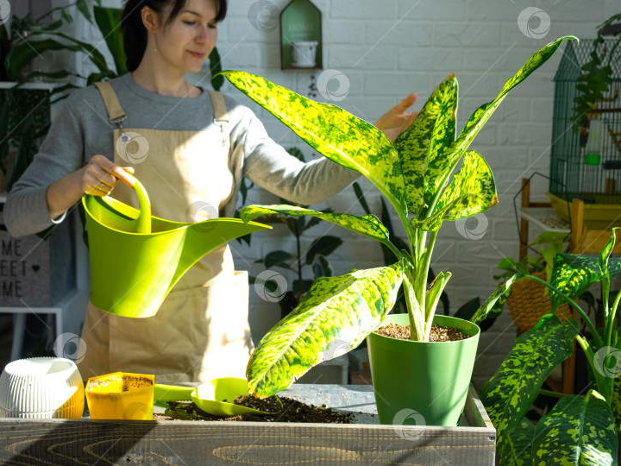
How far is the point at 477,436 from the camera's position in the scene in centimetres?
86

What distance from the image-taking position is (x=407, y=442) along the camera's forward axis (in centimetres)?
86

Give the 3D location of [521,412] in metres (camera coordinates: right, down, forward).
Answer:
(0.32, 0.28, 1.06)

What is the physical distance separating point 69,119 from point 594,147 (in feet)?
4.94

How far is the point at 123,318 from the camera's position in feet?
5.05

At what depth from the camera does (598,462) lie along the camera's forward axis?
1036 millimetres

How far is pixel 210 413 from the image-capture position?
975 millimetres

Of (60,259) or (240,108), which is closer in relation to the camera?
(240,108)

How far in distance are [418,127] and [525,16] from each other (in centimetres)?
195

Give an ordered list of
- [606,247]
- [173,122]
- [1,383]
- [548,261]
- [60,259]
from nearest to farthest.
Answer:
[1,383] < [606,247] < [173,122] < [548,261] < [60,259]

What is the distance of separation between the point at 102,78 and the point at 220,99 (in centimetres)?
74

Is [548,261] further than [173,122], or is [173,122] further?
[548,261]

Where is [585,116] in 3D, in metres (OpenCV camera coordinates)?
(0.82, -0.34, 2.03)

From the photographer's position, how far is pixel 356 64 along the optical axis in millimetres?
2683

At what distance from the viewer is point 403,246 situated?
2615mm

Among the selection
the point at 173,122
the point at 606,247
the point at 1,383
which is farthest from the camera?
the point at 173,122

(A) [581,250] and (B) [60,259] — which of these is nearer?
(A) [581,250]

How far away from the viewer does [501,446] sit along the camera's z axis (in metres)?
1.18

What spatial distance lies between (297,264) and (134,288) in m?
1.80

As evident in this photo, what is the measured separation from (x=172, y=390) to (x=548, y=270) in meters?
1.33

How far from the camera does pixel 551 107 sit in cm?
271

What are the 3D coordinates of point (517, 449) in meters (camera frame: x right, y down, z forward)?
(0.36, 0.38, 1.20)

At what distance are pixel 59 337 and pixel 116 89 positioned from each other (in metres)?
1.12
